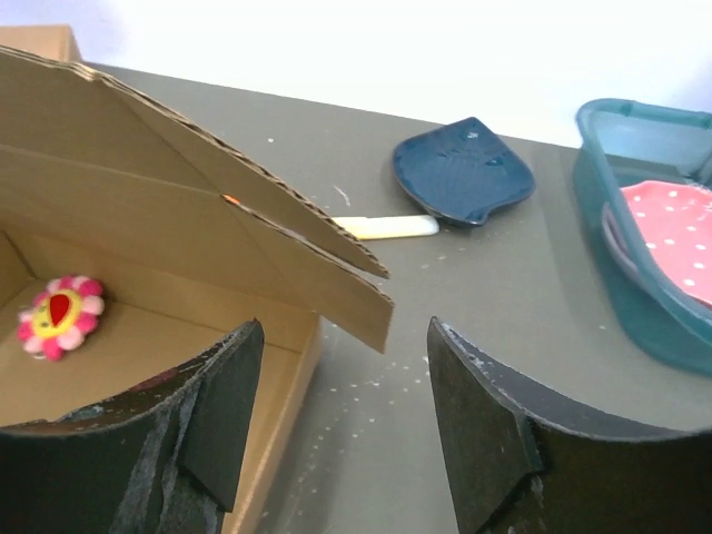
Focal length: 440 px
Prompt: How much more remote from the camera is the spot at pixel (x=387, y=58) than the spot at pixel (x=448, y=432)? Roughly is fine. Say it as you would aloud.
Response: Forty-seven centimetres.

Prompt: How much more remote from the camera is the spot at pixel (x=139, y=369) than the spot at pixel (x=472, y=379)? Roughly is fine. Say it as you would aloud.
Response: Twenty-three centimetres.

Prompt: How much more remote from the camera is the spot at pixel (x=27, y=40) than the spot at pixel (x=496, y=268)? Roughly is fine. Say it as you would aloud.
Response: Eleven centimetres.

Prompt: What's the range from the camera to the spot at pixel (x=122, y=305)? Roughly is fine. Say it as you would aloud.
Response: Thirty-six centimetres.

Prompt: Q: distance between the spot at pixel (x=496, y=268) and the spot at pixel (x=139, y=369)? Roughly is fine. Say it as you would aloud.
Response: Thirty-three centimetres.

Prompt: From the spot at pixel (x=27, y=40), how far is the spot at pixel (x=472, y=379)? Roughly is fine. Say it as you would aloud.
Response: Sixty-nine centimetres.

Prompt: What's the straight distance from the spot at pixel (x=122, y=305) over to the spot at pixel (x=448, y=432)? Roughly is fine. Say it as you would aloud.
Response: Thirty-two centimetres.

